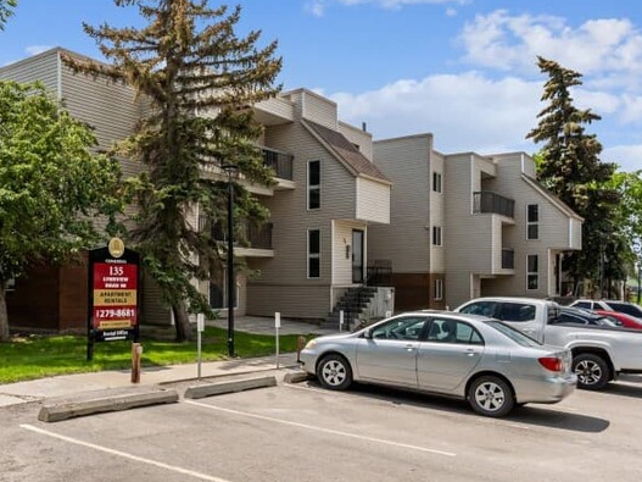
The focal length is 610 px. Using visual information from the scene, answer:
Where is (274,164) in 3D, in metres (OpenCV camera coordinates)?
(-2.20, -3.42, 27.78)

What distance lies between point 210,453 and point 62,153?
1138cm

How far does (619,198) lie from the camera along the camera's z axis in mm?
41834

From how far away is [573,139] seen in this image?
4146cm

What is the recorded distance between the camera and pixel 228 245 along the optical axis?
16996 mm

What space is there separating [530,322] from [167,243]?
10106mm

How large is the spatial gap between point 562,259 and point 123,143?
107 feet

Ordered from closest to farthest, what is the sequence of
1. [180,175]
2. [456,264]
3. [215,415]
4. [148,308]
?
[215,415] < [180,175] < [148,308] < [456,264]

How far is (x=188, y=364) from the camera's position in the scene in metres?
14.9

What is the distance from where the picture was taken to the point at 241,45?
18.5 metres

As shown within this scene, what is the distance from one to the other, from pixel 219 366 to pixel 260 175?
22.7 feet

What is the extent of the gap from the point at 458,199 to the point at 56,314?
22337 mm

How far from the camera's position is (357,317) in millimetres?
26252

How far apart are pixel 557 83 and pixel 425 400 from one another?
116 feet

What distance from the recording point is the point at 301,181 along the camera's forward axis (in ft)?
92.7

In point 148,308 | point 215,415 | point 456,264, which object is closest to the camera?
point 215,415

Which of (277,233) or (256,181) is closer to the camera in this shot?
(256,181)

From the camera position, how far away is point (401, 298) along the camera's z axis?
33.1m

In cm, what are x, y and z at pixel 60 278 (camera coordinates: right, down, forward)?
(-915, 132, 2055)

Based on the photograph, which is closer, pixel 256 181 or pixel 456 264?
pixel 256 181

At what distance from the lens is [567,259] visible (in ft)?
141

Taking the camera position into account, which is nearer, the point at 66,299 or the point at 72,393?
the point at 72,393

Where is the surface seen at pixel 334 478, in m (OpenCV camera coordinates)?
(0.13, 2.62, 6.69)
